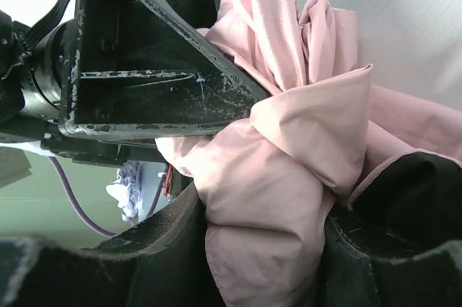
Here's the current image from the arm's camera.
Is the fabric at (270, 176) inside 0.042 m of the manipulator's finger tips?
a. No
b. Yes
Answer: a
